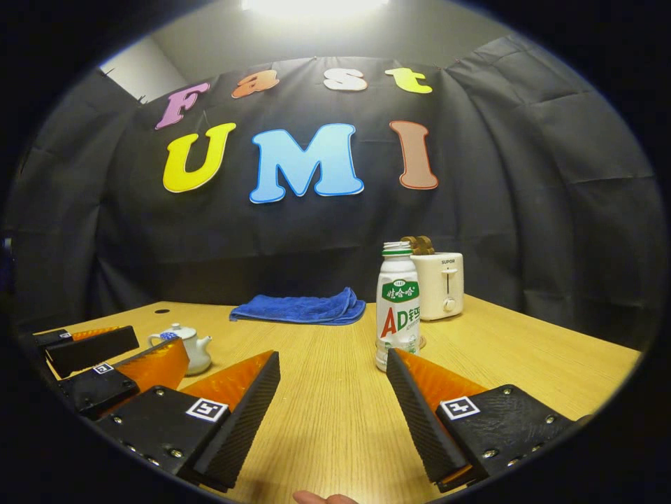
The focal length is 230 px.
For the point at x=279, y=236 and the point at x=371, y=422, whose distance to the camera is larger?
The point at x=279, y=236

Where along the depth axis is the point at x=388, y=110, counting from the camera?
0.680 meters

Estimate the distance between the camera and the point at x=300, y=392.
0.221 meters

